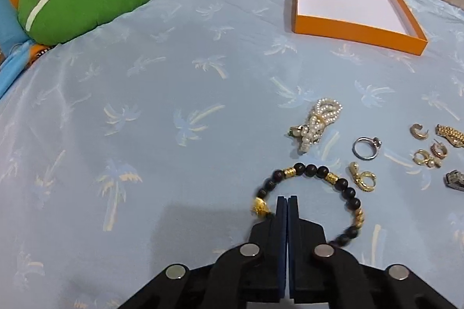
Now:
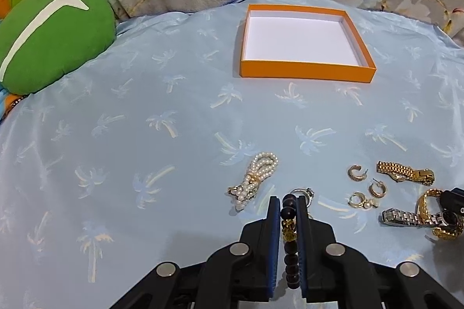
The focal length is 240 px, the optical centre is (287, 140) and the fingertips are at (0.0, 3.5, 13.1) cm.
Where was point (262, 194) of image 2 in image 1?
[326, 140]
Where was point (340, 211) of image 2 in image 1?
[406, 166]
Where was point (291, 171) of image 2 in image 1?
[354, 120]
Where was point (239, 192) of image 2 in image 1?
[304, 132]
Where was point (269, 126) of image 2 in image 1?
[328, 77]
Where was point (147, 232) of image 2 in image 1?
[187, 171]
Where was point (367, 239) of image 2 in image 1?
[433, 198]
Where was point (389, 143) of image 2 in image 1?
[444, 110]
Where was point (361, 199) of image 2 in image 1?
[425, 157]
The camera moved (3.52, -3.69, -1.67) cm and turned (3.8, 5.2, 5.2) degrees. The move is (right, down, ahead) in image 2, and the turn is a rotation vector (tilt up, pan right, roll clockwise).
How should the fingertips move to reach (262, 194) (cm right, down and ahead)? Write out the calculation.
In image 1: (326, 140)
Lens distortion: small
Without the rotation = (326, 140) rotated by (-3.8, -5.2, -5.2) degrees = (305, 153)
Parallax in x = 305 − 262 = 43 px
Pixels from centre = 305 − 287 = 18 px
Depth = (focal length × move right − pixels from centre × move ahead) ÷ parallax = (240 × 3.52 − 18 × (-1.67)) ÷ 43 = (844.8 − (-30.06)) ÷ 43 = 874.86 ÷ 43 = 20.3 cm
Right of the camera = (x − centre x) × depth ÷ focal length = (262 − 287) × 20.3 ÷ 240 = -2.1 cm
Down from the camera = (y − centre y) × depth ÷ focal length = (194 − 140) × 20.3 ÷ 240 = 4.6 cm
Offset = (right, down, depth) − fingertips = (-2.1, 4.6, 20.3) − (0.0, 3.5, 13.1) = (-2.1, 1.1, 7.2) cm
Between the fingers? no
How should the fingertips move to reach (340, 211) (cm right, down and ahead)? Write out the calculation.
In image 1: (406, 166)
Lens distortion: too large to triangulate
Depth ≈ 19.8 cm
Right of the camera ≈ 4.6 cm
Down from the camera ≈ 6.1 cm
Offset = (right, down, depth) − fingertips = (4.6, 6.1, 19.8) − (0.0, 3.5, 13.1) = (4.6, 2.6, 6.7) cm
Between the fingers? no
